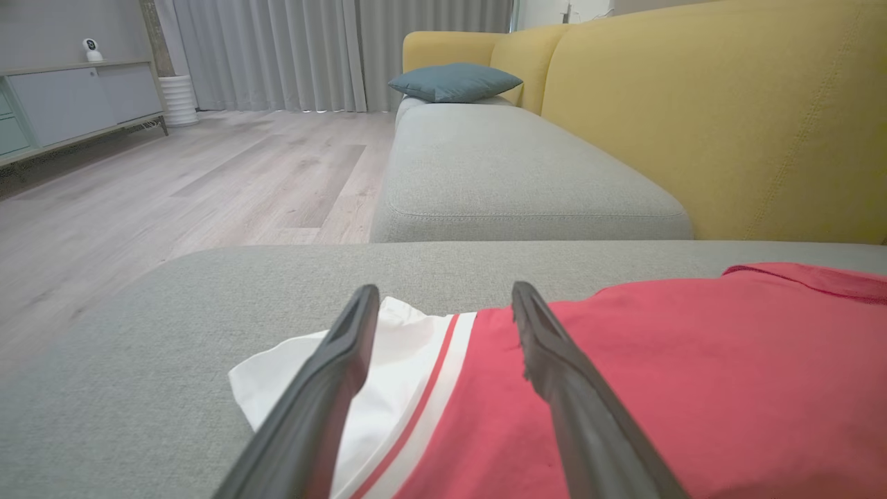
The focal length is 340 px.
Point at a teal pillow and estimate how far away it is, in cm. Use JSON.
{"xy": [460, 82], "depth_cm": 148.1}
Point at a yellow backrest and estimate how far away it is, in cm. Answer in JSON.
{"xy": [725, 92], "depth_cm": 55.7}
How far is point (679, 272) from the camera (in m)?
0.322
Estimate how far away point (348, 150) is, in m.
2.101
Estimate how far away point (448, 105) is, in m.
1.383
